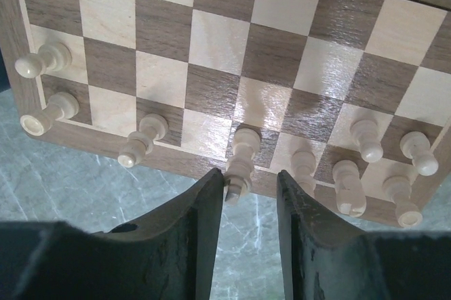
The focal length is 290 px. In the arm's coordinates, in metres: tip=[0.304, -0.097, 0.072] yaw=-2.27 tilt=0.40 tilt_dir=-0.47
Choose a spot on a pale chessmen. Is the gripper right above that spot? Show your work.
Pale chessmen: at (153, 125)
Going straight down, the gripper lands at: (252, 161)
Gap right in the image ≈ -0.065 m
Gap up in the image ≈ 0.007 m
Image right, in the arm's axes = (cos(yaw), sin(yaw)) = (cos(-2.27), sin(-2.27)) = (-0.644, -0.765)
Image up, in the arm's axes = (-sin(yaw), cos(yaw)) = (0.765, -0.644)
Move = gap right · image right + gap up · image up = -0.065 · (-0.644, -0.765) + 0.007 · (0.765, -0.644) = (0.047, 0.045) m
New position = tip + move = (0.304, -0.097) + (0.047, 0.045) = (0.351, -0.052) m
Distance to move = √(0.047² + 0.045²) = 0.065 m
Lined up (within 0.02 m)? 0.065 ≥ 0.02, so no
